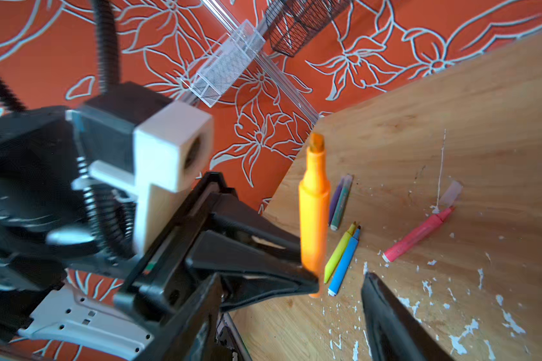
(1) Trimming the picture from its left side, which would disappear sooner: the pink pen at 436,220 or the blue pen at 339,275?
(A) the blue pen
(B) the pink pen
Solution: (A)
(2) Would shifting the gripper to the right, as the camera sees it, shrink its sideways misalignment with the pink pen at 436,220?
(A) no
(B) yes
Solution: (B)
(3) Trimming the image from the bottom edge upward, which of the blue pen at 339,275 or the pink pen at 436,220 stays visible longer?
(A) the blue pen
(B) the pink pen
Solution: (B)
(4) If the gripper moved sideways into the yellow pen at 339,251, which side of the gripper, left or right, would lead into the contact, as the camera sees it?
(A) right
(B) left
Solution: (A)
